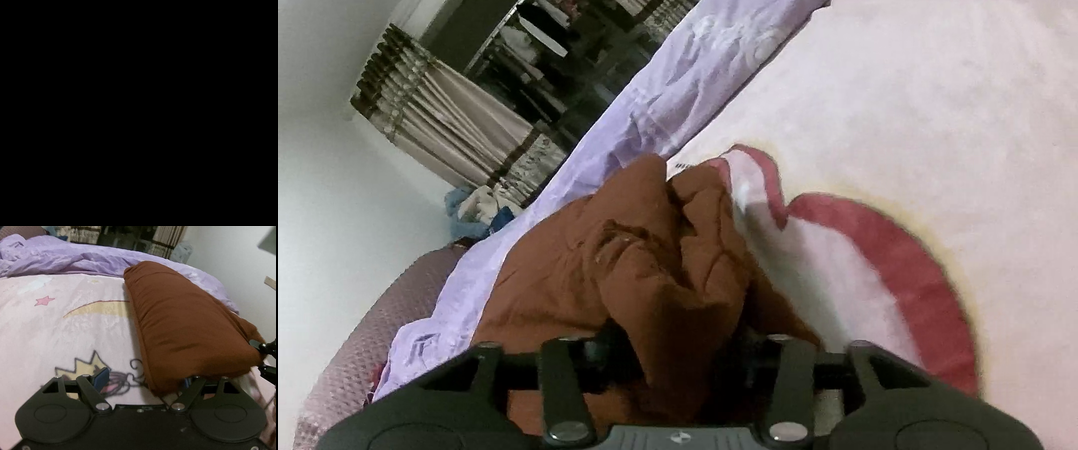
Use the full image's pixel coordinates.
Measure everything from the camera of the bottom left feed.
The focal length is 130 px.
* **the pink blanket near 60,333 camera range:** 19.0 cm
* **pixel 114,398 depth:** 14.1 cm
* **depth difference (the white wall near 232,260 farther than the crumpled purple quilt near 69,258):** 66.9 cm
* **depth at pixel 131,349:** 21.3 cm
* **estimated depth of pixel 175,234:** 188.1 cm
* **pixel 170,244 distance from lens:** 203.5 cm
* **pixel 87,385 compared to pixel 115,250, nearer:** pixel 87,385
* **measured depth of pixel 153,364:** 14.2 cm
